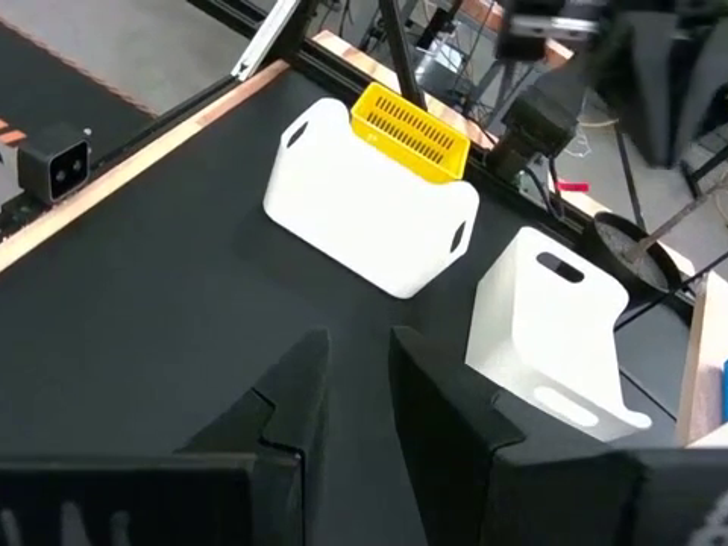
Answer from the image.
the white basket near (557, 334) observed depth:
449 mm
L/R of the white basket near (557, 334) w.r.t. gripper:
right
